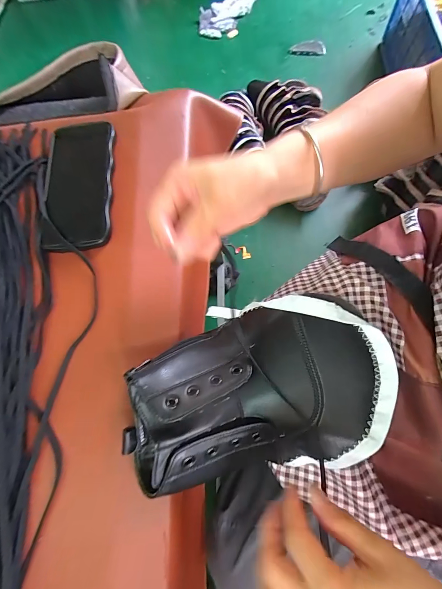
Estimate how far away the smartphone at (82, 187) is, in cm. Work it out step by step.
Edges: (84, 123), (79, 250)
Actual size parallel to the image plane ≈ 14.6 cm
Apparent size = sqrt((84 - 79)^2 + (250 - 123)^2) = 127 px
Focal length ≈ 280 px
Distance from the camera = focal length * actual size / apparent size = 280 * 14.6 / 127 = 32.2 cm
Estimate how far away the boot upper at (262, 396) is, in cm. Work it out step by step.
Edges: (133, 412), (398, 370)
Actual size parallel to the image plane ≈ 24.6 cm
Apparent size = sqrt((398 - 133)^2 + (412 - 370)^2) = 268 px
Distance from the camera = focal length * actual size / apparent size = 280 * 24.6 / 268 = 25.7 cm
